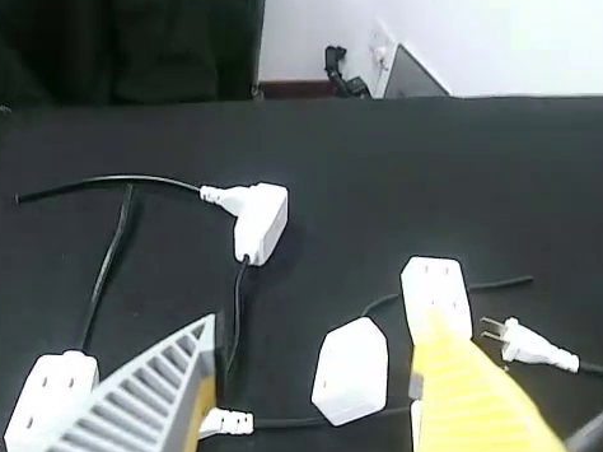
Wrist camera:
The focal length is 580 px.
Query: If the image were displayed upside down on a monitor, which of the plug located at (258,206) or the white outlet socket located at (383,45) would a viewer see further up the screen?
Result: The plug
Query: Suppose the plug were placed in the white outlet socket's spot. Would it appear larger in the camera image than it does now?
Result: No
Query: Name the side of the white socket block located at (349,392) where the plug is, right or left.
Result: Left
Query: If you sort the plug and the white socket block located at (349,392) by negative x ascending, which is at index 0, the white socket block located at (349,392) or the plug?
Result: The white socket block
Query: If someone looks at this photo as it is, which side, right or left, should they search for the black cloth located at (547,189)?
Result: Right
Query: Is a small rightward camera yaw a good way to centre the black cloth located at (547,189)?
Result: Yes
